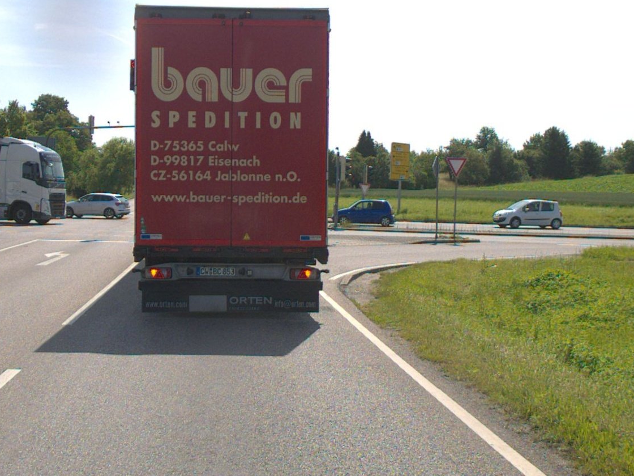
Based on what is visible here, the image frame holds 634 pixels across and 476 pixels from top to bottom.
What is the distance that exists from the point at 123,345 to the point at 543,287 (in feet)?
33.8

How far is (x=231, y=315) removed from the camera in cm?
1228

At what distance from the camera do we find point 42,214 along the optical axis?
42911 millimetres

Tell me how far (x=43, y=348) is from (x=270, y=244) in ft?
11.7

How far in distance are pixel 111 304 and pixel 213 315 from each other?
1.91 metres

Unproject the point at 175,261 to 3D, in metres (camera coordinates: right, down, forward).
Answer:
(-1.91, 0.30, 12.26)

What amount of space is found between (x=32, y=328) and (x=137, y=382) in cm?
341

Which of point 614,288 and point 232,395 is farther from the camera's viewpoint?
point 614,288

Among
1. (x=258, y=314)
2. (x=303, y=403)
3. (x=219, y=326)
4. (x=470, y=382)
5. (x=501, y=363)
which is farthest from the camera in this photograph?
(x=258, y=314)

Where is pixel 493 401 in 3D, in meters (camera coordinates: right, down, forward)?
(1.39, 1.23, 7.45)

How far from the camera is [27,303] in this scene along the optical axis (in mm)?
13112

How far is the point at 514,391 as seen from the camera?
24.9 ft

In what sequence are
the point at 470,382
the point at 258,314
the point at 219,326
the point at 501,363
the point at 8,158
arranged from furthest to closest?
the point at 8,158, the point at 258,314, the point at 219,326, the point at 501,363, the point at 470,382

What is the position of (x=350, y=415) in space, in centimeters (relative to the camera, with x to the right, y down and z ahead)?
(24, 124, 683)

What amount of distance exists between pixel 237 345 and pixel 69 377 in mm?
2474

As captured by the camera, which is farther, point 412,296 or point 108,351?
point 412,296

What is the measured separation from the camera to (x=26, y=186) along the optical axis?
42.8 meters

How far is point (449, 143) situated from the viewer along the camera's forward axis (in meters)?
36.6

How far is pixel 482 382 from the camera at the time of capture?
813 cm

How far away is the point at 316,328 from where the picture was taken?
11.4 metres

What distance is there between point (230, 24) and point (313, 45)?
1.12 metres

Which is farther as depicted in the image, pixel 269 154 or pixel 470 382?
pixel 269 154

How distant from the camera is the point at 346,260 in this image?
2422 cm
